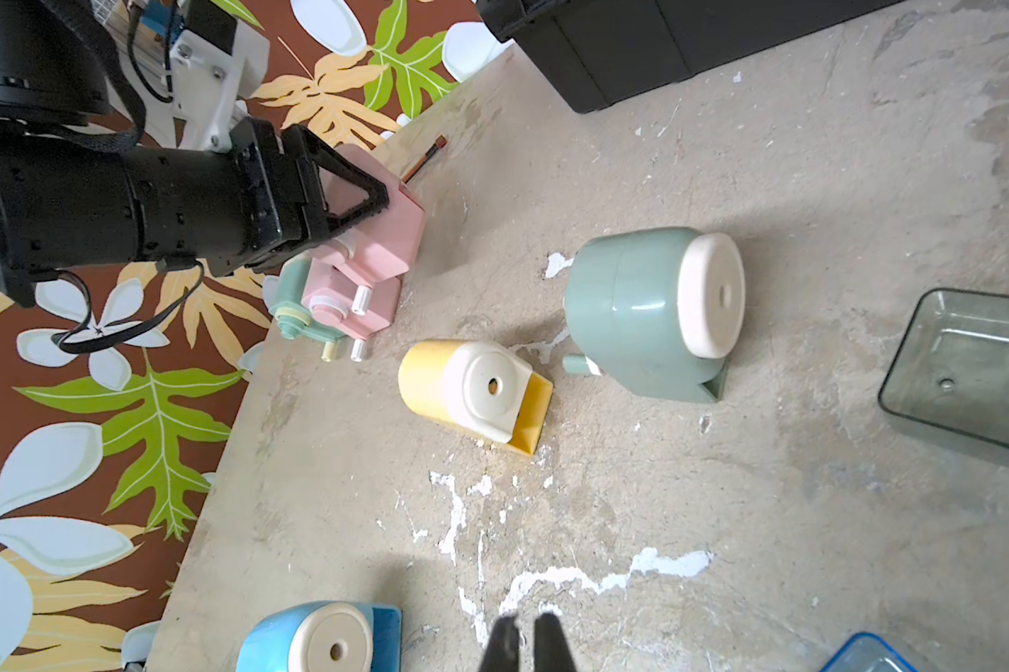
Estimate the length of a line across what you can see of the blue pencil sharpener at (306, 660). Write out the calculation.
Real size ≈ 9.5 cm
Edge pixels: (237, 663), (400, 657)
Apparent size = √((400 - 237)² + (663 - 657)²) = 163 px
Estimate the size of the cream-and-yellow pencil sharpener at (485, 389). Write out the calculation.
Real size ≈ 9.9 cm
Edge pixels: (403, 360), (545, 411)
Apparent size = √((545 - 403)² + (411 - 360)²) = 151 px
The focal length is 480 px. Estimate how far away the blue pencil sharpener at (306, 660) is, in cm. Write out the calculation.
Distance = focal length · real size / apparent size = 480 · 9.5 / 163 = 28.0 cm
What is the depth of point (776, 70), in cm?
29.9
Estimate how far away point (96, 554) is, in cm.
60.2
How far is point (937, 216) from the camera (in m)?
0.213
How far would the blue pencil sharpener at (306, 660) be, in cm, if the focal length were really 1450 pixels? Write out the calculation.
Distance = focal length · real size / apparent size = 1450 · 9.5 / 163 = 84.5 cm
